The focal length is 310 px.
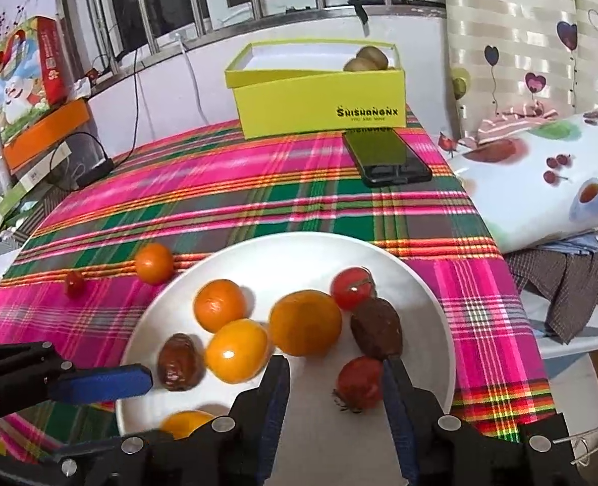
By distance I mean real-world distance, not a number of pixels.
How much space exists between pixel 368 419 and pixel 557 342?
55.1cm

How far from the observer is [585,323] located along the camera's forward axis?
15.23 inches

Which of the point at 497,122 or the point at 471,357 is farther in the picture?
the point at 497,122

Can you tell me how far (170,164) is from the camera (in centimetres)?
51.0

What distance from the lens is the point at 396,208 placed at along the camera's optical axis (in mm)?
275

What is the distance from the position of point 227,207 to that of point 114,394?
0.236m

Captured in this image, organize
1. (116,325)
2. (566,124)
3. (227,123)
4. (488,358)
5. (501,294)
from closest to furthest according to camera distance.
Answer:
(488,358) → (501,294) → (116,325) → (566,124) → (227,123)

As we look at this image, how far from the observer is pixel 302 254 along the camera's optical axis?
0.721ft

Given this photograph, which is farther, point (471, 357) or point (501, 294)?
point (501, 294)

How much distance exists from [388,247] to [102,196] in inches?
20.40

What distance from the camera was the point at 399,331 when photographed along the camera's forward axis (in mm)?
153

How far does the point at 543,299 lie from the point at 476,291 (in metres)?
0.406

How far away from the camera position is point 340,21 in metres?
0.537

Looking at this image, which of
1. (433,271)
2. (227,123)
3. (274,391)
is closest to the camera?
(274,391)

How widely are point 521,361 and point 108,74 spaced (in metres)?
1.020

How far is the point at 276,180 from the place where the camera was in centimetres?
36.1

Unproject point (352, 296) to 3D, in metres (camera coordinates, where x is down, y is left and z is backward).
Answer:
(0.031, -0.031, -0.178)

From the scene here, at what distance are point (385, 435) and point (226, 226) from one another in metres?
0.239

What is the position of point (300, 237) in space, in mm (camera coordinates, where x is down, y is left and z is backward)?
(-4, -1, -222)

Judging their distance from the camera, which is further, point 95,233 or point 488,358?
point 95,233

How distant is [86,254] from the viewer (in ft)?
1.118

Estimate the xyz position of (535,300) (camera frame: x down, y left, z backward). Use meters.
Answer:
(0.090, -0.422, -0.433)

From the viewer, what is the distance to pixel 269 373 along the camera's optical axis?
0.336 ft
